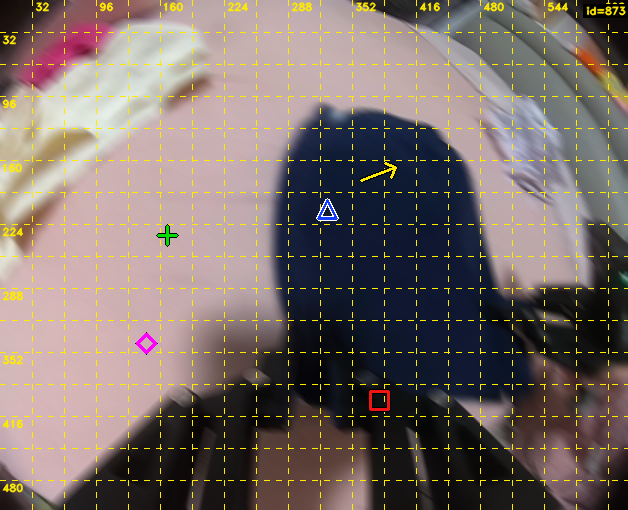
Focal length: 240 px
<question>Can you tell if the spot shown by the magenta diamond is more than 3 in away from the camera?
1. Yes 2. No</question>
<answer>1</answer>
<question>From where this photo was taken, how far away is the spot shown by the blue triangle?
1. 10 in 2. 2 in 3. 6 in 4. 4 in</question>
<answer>3</answer>
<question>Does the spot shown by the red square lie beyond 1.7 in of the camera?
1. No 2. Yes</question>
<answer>2</answer>
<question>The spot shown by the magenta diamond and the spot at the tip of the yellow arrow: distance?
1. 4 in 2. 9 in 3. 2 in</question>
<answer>2</answer>
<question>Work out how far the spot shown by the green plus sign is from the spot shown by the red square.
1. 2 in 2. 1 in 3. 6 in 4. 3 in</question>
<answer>3</answer>
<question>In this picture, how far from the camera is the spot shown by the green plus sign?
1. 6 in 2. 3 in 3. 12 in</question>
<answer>1</answer>
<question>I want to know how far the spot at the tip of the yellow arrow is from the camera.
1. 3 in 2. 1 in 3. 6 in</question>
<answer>3</answer>
